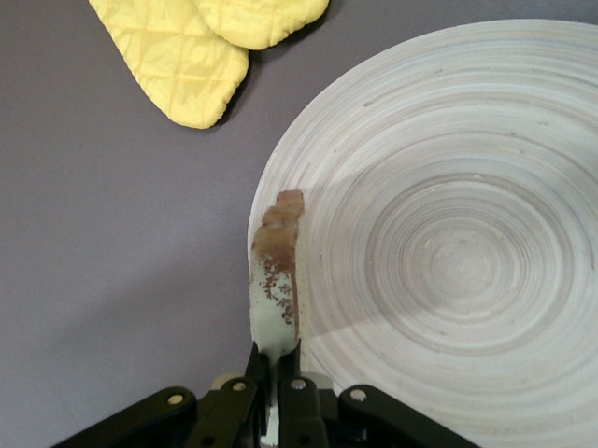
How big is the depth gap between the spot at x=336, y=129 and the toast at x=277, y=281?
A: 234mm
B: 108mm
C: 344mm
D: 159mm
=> B
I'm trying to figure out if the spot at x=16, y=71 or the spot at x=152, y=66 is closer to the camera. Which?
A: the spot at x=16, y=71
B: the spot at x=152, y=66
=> B
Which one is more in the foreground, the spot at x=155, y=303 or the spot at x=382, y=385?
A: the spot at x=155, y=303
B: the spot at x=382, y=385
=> B
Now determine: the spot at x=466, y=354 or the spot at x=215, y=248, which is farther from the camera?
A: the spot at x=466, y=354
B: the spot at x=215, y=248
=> B
